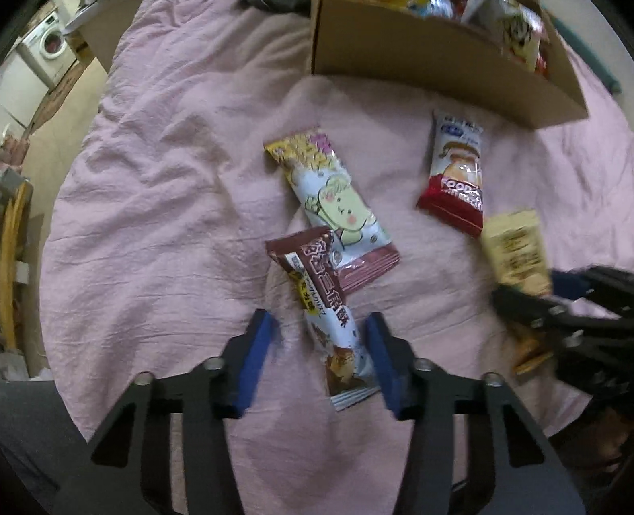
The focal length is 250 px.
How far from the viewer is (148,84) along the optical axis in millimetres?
150

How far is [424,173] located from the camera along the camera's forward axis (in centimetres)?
14.5

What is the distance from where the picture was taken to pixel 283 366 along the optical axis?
0.107 metres

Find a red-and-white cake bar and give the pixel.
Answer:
(456, 173)

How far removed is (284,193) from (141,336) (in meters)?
0.114

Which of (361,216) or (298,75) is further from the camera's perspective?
(298,75)

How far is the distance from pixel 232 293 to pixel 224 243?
27 mm

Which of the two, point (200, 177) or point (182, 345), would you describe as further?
point (200, 177)

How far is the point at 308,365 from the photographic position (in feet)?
0.356

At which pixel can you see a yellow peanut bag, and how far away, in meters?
(517, 253), 0.114 meters

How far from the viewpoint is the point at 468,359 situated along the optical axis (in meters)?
0.116

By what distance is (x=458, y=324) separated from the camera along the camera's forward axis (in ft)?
0.403

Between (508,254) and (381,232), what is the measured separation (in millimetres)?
83

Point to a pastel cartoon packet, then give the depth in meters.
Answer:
(336, 189), 0.122 meters

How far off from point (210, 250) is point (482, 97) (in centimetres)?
25.7

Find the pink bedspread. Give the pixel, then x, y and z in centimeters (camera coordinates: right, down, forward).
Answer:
(155, 197), at (-10.2, -3.7, 12.9)

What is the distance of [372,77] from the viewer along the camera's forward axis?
0.527ft

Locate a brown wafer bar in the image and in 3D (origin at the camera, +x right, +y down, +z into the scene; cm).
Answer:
(324, 301), at (0.3, 1.8, 10.1)

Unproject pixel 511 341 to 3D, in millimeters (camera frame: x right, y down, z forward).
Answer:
(125, 54, 116)

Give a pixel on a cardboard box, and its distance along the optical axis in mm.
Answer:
[437,57], 116 mm

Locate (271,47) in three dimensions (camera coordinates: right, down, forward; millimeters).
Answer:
(-42, -192, 164)

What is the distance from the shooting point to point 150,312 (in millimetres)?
114

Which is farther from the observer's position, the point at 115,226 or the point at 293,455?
the point at 115,226
